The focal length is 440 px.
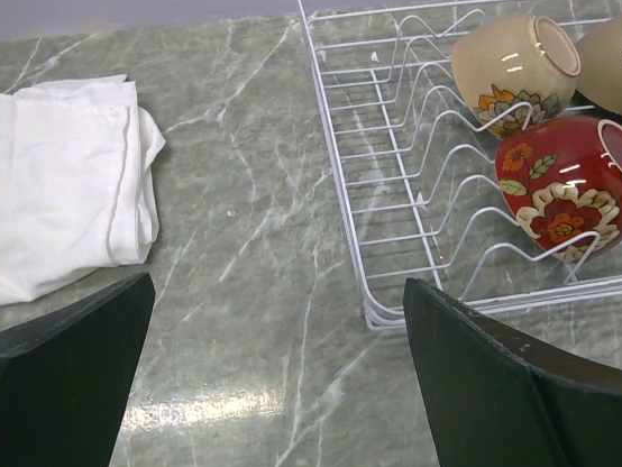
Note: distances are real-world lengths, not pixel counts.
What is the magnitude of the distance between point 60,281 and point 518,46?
0.42 metres

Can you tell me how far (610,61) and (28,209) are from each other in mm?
550

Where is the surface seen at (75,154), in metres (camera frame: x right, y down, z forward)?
(-0.213, -0.072, 0.389)

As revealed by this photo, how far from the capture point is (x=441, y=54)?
509mm

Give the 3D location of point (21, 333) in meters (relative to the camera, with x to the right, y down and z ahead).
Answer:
(-0.061, 0.021, 0.089)

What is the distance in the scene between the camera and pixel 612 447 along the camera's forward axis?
0.185 feet

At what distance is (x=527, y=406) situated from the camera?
7.2 cm

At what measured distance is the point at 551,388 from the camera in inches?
2.58

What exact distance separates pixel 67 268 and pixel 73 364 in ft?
0.95

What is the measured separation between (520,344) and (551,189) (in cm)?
25.6

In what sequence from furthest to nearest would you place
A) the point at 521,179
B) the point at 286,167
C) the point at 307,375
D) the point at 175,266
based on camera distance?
the point at 286,167 > the point at 175,266 > the point at 307,375 > the point at 521,179

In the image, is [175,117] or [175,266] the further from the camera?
[175,117]

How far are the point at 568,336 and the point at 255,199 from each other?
0.29 m

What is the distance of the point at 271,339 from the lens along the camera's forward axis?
35.4cm

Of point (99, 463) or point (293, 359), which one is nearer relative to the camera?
point (99, 463)

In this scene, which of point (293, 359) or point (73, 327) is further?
point (293, 359)

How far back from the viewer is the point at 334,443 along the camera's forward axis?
0.32 metres

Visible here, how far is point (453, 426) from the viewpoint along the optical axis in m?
0.10

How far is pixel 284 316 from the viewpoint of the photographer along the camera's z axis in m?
0.36

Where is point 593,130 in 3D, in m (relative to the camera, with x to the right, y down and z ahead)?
(0.196, -0.071, 0.309)

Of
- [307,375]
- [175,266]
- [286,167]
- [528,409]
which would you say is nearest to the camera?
[528,409]

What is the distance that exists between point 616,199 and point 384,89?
259 mm

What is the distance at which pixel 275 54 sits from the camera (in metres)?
0.50
